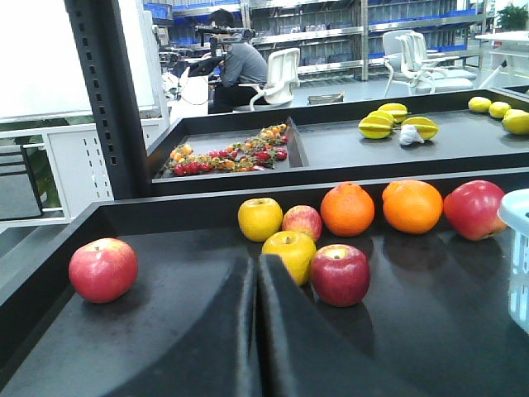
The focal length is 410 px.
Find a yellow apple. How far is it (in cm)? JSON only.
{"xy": [288, 252], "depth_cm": 58.4}
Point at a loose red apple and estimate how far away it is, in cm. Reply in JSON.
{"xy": [339, 274], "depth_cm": 53.1}
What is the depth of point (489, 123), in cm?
135.2
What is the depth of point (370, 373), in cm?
6.5
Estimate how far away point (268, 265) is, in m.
0.109
